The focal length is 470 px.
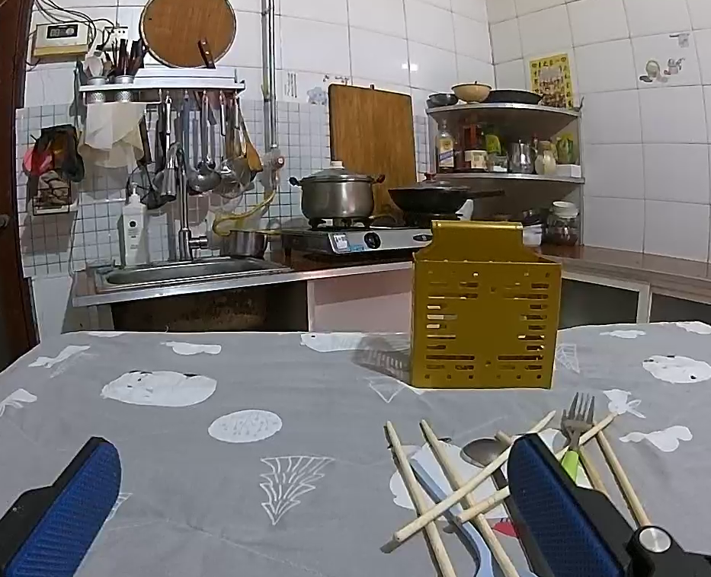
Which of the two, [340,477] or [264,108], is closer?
[340,477]

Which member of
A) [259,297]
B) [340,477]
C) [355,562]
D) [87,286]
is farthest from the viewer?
[259,297]

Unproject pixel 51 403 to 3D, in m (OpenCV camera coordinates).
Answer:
(-0.291, 0.109, 0.376)

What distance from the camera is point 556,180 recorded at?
1977mm

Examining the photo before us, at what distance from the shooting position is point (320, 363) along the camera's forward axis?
522mm

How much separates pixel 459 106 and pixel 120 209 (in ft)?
4.920

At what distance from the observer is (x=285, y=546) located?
228 mm

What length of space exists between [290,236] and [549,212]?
1.306 meters

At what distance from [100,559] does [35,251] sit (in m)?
1.498

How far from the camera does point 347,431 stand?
36.8cm

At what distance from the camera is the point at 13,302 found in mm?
1303

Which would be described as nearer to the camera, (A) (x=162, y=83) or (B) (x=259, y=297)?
(B) (x=259, y=297)

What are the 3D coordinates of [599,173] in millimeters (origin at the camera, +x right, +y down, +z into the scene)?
(1140, -537, 1940)

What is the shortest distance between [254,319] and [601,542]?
125.6 centimetres

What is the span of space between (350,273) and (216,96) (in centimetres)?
84.4

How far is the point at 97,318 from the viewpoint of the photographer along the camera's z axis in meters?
0.963

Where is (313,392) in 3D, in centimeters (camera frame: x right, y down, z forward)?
(-4.0, 10.0, 44.4)

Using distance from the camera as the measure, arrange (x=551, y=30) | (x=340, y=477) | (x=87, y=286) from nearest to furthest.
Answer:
(x=340, y=477), (x=87, y=286), (x=551, y=30)

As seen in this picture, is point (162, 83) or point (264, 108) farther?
point (264, 108)

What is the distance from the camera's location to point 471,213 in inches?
84.62

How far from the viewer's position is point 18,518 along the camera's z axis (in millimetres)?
62

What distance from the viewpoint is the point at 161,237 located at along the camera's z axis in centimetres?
155.2

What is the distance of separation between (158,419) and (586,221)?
2.145 meters
